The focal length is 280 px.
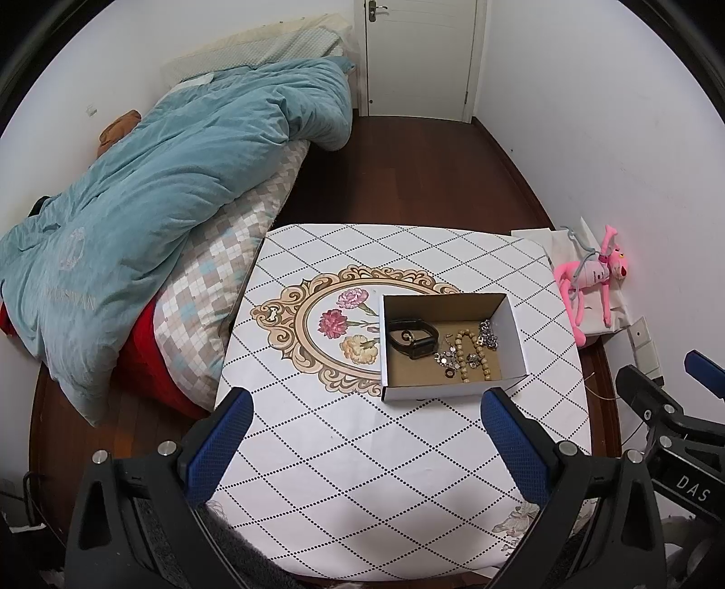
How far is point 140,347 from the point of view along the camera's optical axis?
1.148 feet

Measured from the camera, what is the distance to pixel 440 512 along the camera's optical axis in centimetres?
26.5

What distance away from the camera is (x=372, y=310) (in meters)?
0.42

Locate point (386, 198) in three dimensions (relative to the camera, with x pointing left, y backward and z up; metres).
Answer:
(-0.100, -1.248, 0.518)

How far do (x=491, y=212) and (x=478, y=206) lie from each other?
2.80 inches

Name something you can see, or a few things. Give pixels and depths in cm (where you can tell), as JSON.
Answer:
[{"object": "tan bead bracelet", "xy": [464, 357]}, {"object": "black watch", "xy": [412, 338], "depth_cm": 38.6}, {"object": "table", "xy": [362, 453], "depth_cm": 31.1}, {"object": "teal duvet", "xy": [158, 190], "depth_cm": 34.5}, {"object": "pink plush toy", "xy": [589, 276], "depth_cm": 67.3}, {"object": "open cardboard box", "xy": [512, 326], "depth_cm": 32.9}]

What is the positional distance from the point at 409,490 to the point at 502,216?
129.4 centimetres

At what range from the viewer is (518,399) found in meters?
0.34

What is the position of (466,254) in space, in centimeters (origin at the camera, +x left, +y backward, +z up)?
(-18.4, -47.3, 9.7)

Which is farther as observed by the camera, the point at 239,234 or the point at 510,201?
the point at 510,201

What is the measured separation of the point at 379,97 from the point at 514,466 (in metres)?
2.36

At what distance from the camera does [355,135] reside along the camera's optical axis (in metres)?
1.65

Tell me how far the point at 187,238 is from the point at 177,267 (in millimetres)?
76

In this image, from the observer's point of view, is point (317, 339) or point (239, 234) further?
point (239, 234)

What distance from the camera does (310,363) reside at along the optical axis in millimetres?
375

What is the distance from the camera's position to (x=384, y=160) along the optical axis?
1448 millimetres

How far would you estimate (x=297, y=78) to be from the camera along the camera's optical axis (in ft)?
2.96

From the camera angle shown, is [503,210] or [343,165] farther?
[343,165]
